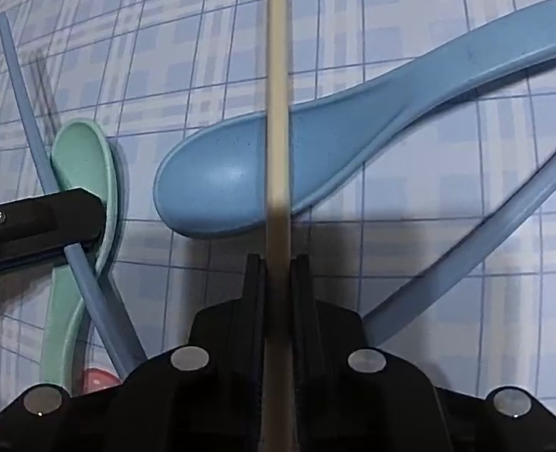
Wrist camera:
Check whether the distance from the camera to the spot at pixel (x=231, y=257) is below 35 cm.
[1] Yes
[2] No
[1] Yes

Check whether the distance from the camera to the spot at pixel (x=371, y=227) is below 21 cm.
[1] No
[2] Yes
[2] Yes

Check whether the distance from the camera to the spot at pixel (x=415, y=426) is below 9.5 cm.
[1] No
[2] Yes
[2] Yes

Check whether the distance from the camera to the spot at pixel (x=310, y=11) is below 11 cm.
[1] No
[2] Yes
[1] No

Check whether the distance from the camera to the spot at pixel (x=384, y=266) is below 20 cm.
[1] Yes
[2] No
[1] Yes

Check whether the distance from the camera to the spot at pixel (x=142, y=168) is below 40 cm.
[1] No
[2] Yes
[2] Yes

